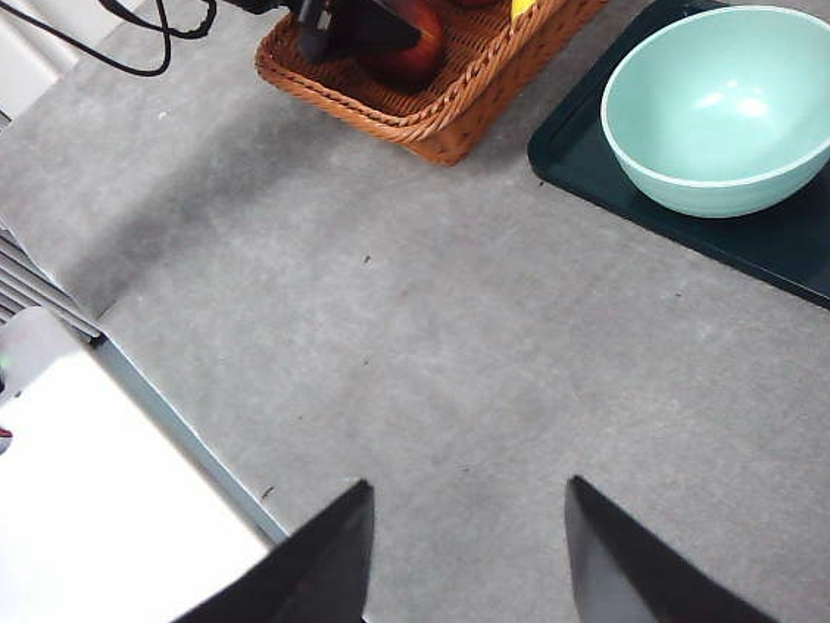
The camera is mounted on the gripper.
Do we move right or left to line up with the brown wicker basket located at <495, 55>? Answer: Right!
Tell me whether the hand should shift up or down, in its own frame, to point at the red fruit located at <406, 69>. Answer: Shift up.
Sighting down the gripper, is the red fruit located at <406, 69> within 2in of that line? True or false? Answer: False.
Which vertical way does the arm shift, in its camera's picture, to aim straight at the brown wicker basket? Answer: The gripper should go up.
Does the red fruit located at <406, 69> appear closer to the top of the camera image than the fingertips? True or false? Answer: True.
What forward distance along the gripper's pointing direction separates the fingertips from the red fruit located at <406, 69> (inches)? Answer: 15.4in along the approach axis.
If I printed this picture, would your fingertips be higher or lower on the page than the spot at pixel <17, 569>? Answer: The fingertips are higher in the picture.
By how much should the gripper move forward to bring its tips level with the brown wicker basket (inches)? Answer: 12.8in or so.
